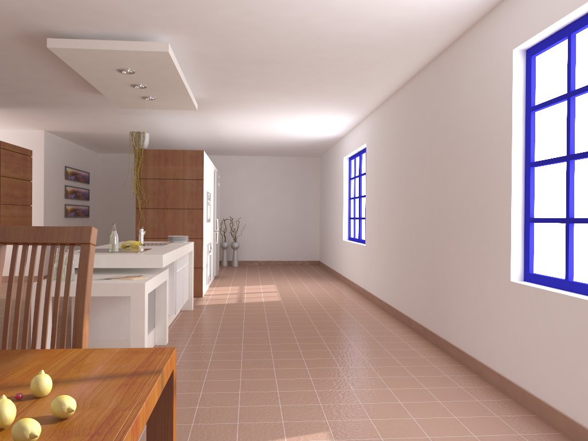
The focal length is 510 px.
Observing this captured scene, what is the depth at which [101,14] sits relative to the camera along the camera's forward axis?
3.54m

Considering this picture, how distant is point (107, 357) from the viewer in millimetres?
1274

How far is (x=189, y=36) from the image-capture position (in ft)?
13.0

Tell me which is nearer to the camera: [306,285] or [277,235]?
[306,285]

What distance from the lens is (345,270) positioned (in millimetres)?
8595

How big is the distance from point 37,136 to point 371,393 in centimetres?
744

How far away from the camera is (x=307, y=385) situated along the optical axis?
3.33 metres

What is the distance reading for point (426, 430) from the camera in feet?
8.60

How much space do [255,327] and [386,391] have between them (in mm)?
2072

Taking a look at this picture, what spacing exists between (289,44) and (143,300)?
230 cm

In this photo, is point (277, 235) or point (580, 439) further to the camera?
point (277, 235)

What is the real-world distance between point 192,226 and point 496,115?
4.54 m

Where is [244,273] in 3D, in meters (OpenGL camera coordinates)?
(-0.96, -1.03, -9.99)

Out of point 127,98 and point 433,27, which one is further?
point 127,98

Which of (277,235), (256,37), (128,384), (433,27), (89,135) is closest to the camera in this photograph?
(128,384)

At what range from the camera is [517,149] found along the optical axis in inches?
124

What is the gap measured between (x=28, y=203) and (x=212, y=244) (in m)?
2.92

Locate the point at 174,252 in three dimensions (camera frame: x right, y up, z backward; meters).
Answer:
(-1.06, -0.29, -4.53)

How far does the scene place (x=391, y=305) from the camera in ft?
19.0

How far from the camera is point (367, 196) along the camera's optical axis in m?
7.04

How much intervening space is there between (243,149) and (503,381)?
316 inches

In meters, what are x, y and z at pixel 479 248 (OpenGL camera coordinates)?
(1.31, -0.20, -3.58)

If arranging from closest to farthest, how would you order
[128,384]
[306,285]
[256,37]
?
[128,384]
[256,37]
[306,285]
